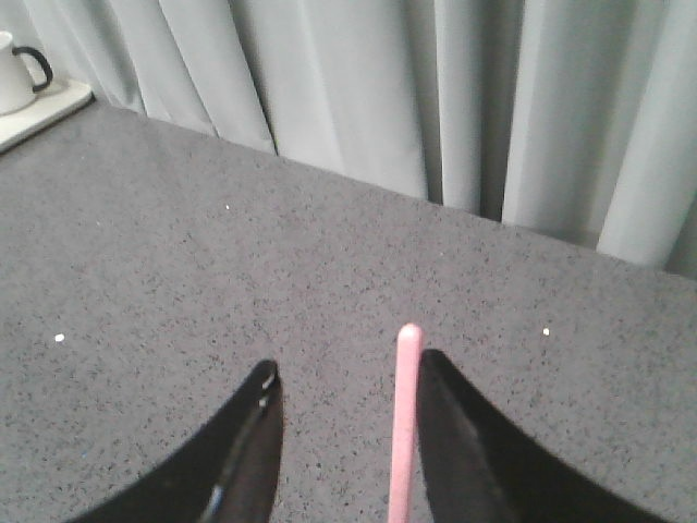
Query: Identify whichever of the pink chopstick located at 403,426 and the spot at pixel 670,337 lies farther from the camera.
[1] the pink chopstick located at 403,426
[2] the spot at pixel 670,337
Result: 2
